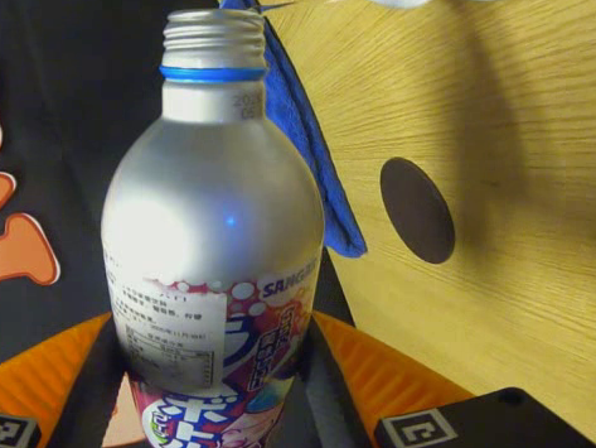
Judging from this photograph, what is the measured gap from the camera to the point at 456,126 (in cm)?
23.7

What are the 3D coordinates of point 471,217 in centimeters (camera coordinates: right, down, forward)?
(12.4, 0.0, 26.9)

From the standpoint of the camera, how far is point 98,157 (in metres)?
0.492

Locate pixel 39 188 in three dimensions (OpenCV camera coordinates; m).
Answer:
(-0.350, -0.045, 0.468)

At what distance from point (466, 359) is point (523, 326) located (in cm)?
12.3

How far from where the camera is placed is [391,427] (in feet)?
0.263

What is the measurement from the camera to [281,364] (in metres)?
0.116

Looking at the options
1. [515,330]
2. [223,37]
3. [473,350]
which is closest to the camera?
[223,37]

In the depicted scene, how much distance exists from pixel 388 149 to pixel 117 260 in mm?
275

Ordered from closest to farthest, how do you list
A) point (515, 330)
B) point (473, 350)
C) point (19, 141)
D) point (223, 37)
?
point (223, 37), point (515, 330), point (473, 350), point (19, 141)

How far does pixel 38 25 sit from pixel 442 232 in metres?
0.611

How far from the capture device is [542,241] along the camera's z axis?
212 mm

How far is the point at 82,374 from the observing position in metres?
0.095

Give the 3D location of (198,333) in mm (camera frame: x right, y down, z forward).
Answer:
(-23, 31, 95)

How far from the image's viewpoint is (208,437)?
0.119 meters

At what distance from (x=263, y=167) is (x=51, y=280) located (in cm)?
54.0

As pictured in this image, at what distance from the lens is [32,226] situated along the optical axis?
1.541 ft

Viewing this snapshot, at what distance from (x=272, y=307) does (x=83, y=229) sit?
0.491 meters

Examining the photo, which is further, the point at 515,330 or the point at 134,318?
the point at 515,330

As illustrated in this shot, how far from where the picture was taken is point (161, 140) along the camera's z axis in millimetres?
89

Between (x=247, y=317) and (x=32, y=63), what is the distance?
1.878ft

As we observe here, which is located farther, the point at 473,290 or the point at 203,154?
the point at 473,290

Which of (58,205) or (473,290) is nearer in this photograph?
(473,290)
